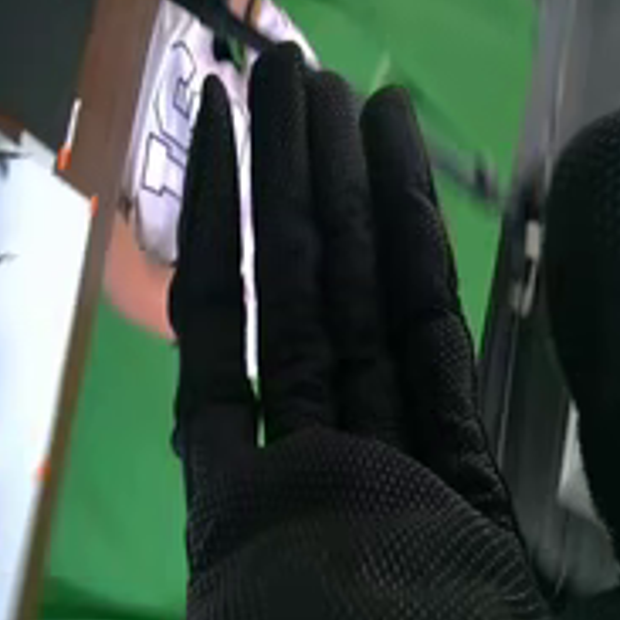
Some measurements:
Prompt: ok so the surface at column 38, row 560 and the surface at column 520, row 52, which one is further away from the camera in this shot
a: the surface at column 38, row 560 b: the surface at column 520, row 52
Response: b

Prompt: Can you tell how far the surface at column 503, row 32 is from the camera?
a: 139.3 cm b: 248.0 cm
Response: a

Prompt: Find the distance between the surface at column 42, row 147 and the camera.
a: 15.8 cm b: 29.5 cm c: 55.1 cm d: 8.5 cm
Response: b

Prompt: What's the distance from my viewpoint to the surface at column 35, row 1?
a: 26.3 cm b: 14.4 cm
Response: a

Prompt: I need to know which is nearer the camera, the surface at column 96, row 72 or the surface at column 5, row 364.
a: the surface at column 96, row 72 b: the surface at column 5, row 364
Response: b

Prompt: In the actual world, the surface at column 38, row 560 is how far from the surface at column 5, row 364?
a: 33.8 cm b: 17.2 cm
Response: b

Prompt: Any idea how far the surface at column 96, row 72 is from the surface at column 520, row 52?
a: 71.9 cm b: 152.6 cm c: 33.9 cm d: 15.9 cm
Response: b

Prompt: What is the true 3D distance from the surface at column 42, row 147 to the surface at column 35, row 1?
a: 6.0 cm b: 8.9 cm
Response: a

